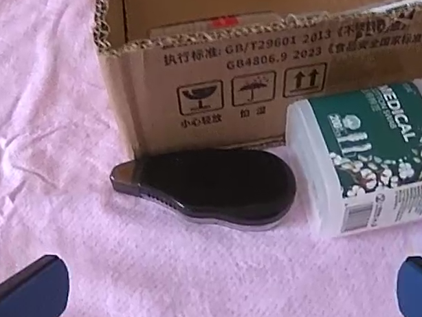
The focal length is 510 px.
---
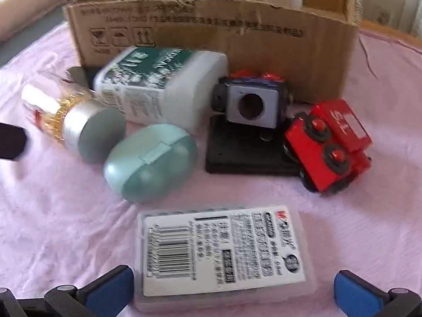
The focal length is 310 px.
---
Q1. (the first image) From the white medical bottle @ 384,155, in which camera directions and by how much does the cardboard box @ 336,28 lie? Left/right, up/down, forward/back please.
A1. 20 millimeters to the left, 54 millimeters up, 3 millimeters forward

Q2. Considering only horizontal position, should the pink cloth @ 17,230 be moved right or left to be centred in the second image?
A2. right

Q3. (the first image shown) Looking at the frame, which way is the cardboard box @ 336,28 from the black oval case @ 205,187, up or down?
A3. up

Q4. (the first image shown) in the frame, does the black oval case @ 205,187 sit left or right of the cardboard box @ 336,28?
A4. left

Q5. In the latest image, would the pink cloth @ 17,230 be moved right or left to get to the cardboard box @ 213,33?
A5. right

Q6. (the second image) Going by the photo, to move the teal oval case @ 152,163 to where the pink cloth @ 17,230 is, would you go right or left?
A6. left

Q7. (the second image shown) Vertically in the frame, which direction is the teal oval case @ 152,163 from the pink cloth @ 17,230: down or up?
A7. up

